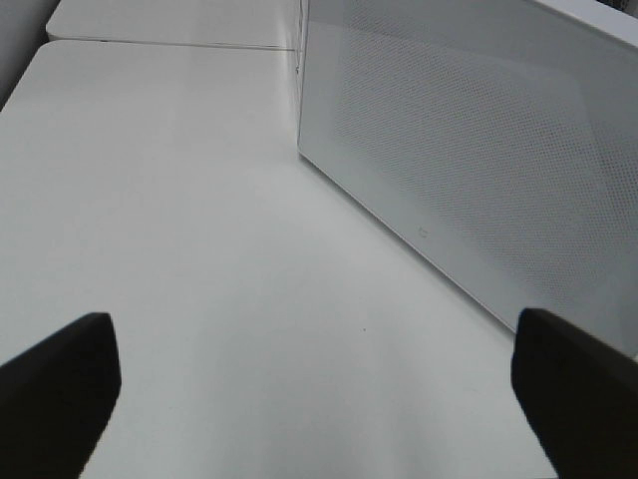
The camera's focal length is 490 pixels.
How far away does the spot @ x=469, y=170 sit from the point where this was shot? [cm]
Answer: 36.5 cm
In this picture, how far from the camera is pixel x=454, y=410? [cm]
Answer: 37.6 cm
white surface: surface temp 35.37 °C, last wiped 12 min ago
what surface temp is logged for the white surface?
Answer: The white surface is logged at 35.37 °C.
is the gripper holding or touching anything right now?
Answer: No, there's nothing between the fingers and they don't appear to be touching anything.
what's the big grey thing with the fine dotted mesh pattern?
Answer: a flat grey panel
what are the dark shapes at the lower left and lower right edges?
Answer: They look like the gripper's two black fingertips.
